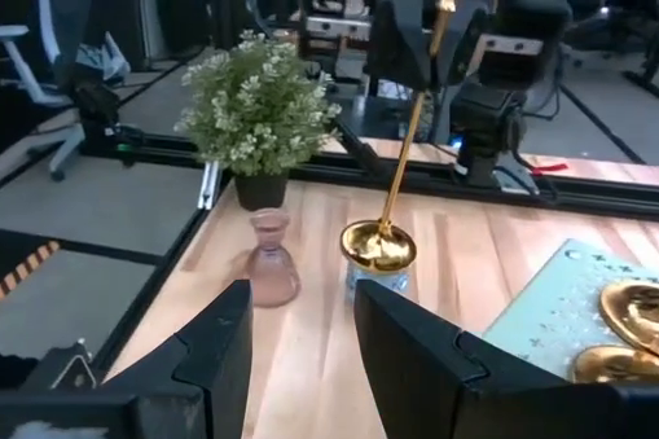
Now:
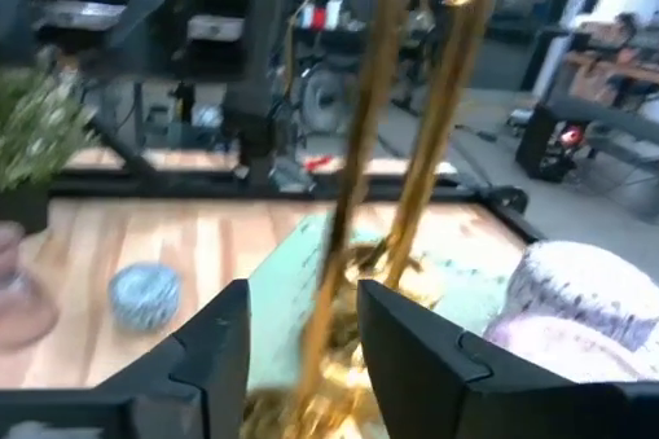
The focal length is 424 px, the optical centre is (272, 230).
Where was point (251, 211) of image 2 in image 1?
[466, 209]
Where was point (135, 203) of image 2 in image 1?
[353, 189]
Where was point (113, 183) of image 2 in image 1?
[341, 169]
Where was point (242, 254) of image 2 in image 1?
[458, 252]
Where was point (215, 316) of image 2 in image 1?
on the gripper
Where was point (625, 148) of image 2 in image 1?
out of view
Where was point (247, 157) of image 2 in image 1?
[469, 155]
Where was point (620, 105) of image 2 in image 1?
out of view
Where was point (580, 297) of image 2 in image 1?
out of view
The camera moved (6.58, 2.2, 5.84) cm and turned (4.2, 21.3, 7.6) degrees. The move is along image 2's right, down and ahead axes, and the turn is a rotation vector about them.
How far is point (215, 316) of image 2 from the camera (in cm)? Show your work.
In image 1: it moves with the camera, so can't triangulate
Estimated depth ≈ 8.2 cm
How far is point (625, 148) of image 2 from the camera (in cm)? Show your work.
In image 1: out of view, so can't triangulate
Estimated depth ≈ 303.1 cm
